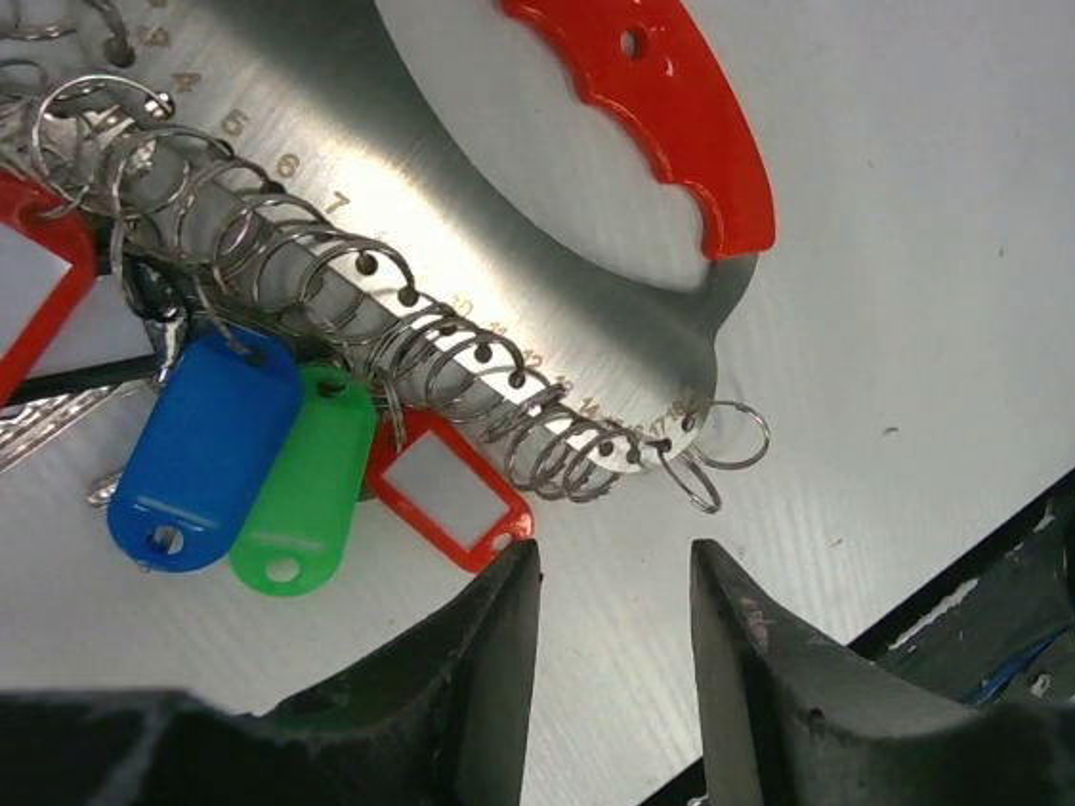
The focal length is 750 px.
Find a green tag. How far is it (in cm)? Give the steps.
Position in the image: (287, 552)
Edges: (271, 594), (353, 382)
Apparent size = √((353 − 271)² + (594 − 382)²) = 227 px
Actual size ≈ 4.6 cm
Depth = focal length × actual size ÷ apparent size = 750 × 4.6 ÷ 227 = 15.2 cm
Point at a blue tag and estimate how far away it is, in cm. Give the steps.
Position in the image: (226, 409)
Edges: (149, 565), (263, 336)
Apparent size = √((263 − 149)² + (565 − 336)²) = 256 px
Actual size ≈ 4.7 cm
Depth = focal length × actual size ÷ apparent size = 750 × 4.7 ÷ 256 = 13.8 cm
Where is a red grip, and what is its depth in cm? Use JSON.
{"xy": [638, 58], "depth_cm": 15.5}
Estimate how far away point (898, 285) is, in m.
0.217
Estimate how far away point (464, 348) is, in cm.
15.6
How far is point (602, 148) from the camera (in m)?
0.161
